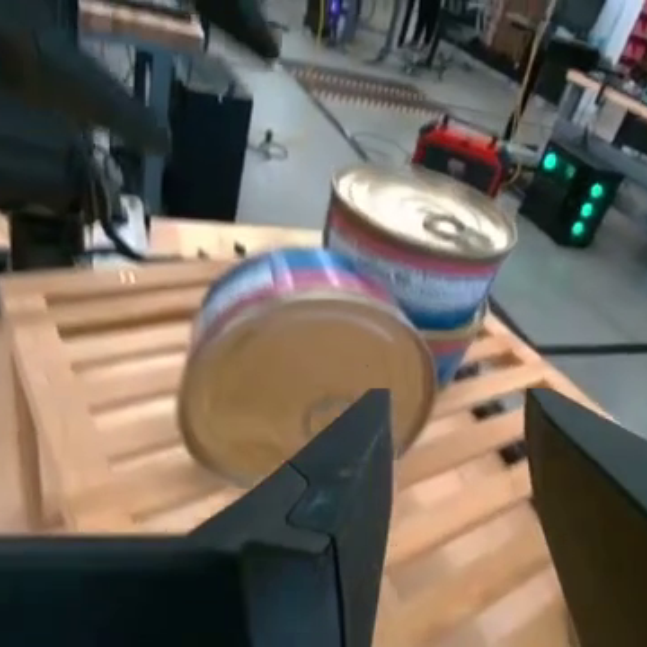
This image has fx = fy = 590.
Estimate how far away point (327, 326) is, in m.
0.187
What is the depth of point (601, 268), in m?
3.369
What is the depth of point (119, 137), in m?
0.186
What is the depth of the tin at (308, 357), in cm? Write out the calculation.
Actual size ≈ 7.8 cm
Edges: (182, 384), (419, 335)
Size in the image = √((419 - 182)² + (384 - 335)²) = 242 px
Depth = focal length × actual size / size in the image = 590 × 7.8 / 242 = 19.0 cm
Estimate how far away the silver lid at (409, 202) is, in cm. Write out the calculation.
Actual size ≈ 8.5 cm
Edges: (337, 177), (515, 240)
Size in the image = √((515 - 337)² + (240 - 177)²) = 189 px
Depth = focal length × actual size / size in the image = 590 × 8.5 / 189 = 26.5 cm
